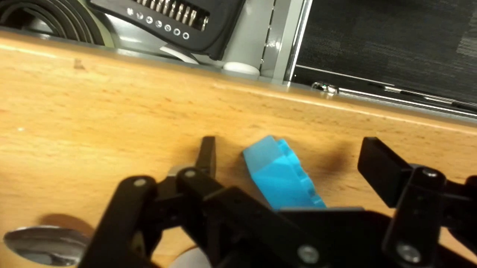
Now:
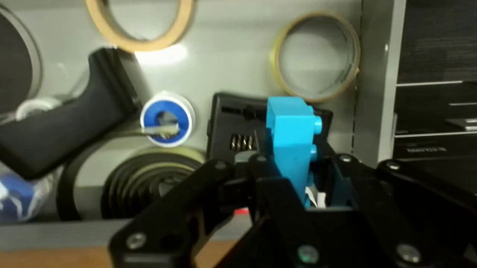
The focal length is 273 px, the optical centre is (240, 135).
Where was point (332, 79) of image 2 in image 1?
out of view
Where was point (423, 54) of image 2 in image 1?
[373, 56]
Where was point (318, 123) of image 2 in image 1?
moved
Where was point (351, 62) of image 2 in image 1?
out of view
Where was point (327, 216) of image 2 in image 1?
on the gripper
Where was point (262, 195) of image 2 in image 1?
on the gripper
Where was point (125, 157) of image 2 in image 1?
out of view
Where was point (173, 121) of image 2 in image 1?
out of view
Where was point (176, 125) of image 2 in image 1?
out of view
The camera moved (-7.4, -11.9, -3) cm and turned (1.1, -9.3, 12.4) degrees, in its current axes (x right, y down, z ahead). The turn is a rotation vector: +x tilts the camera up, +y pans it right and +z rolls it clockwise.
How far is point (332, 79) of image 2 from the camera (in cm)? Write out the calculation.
In image 1: out of view, so can't triangulate
Depth ≈ 31.0 cm
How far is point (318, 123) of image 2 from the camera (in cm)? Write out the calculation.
In image 1: it moved, so can't triangulate
Depth ≈ 14.5 cm
